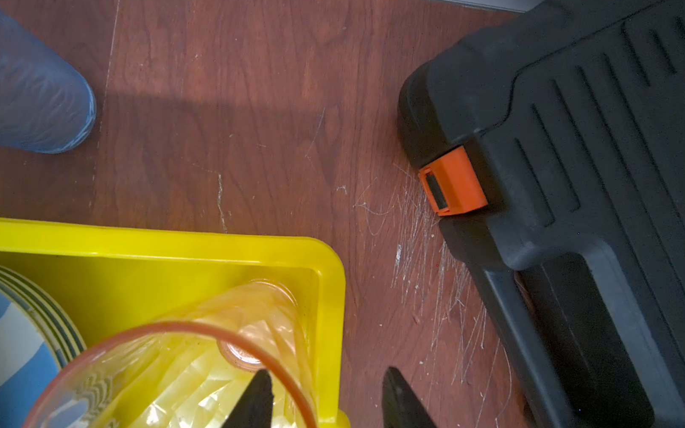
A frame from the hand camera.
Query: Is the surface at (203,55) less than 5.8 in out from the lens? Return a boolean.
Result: False
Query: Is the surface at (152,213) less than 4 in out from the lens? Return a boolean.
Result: False
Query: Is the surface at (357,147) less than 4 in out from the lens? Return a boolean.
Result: False
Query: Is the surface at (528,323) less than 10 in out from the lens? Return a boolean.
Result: True
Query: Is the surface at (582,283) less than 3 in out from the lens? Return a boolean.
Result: False
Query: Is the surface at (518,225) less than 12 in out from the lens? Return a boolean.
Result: True
